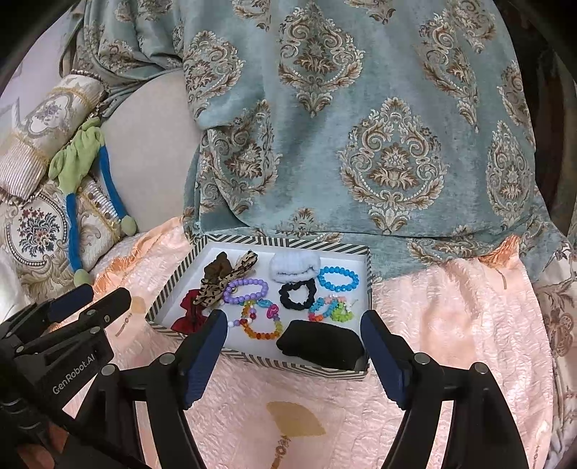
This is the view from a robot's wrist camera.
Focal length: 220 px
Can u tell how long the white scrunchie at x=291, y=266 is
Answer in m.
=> 0.08 meters.
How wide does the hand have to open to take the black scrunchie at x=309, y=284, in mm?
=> 57 millimeters.
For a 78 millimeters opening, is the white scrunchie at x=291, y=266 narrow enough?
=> Yes.
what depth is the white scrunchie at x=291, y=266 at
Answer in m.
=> 0.36 meters.
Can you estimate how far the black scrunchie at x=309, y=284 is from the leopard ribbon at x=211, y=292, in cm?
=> 15 centimeters.
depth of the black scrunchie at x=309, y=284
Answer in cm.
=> 35 centimeters.
